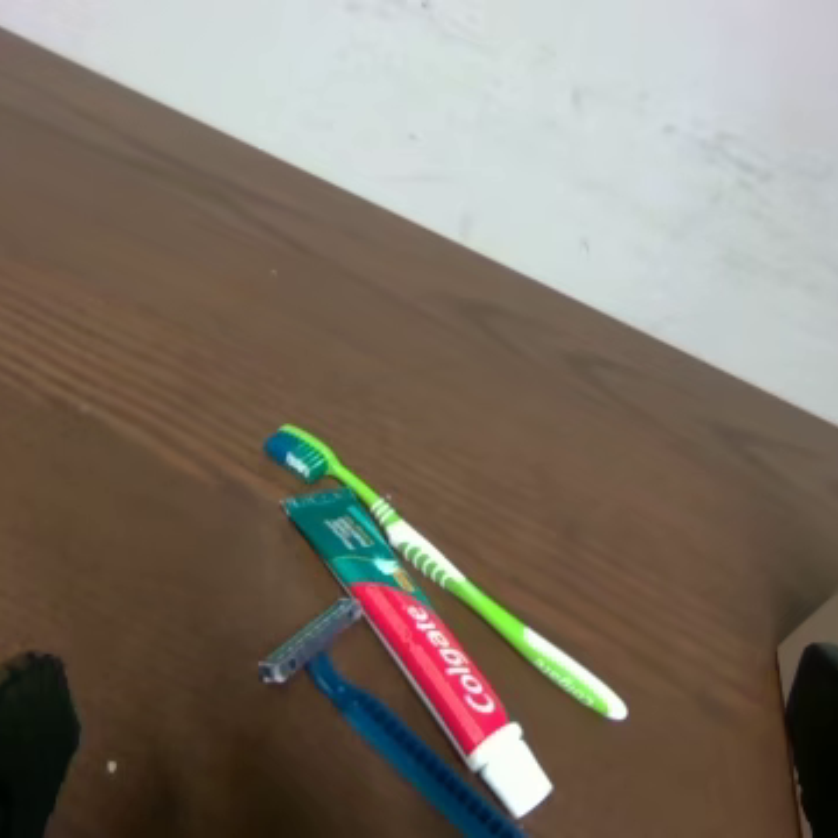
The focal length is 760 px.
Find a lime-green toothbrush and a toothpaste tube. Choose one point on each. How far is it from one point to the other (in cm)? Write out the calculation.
Lime-green toothbrush: pixel (296, 445), depth ≈ 33.7 cm
Toothpaste tube: pixel (331, 520), depth ≈ 30.6 cm
Difference across the image ≈ 3.5 cm
Depth difference = 33.7 − 30.6 = 3.1 cm
Straight-line distance = √(difference across the image² + depth difference²) = √(3.5² + 3.1²) = 4.7 cm
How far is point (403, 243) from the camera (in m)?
0.560
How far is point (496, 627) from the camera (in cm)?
30.4
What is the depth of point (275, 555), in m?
0.297
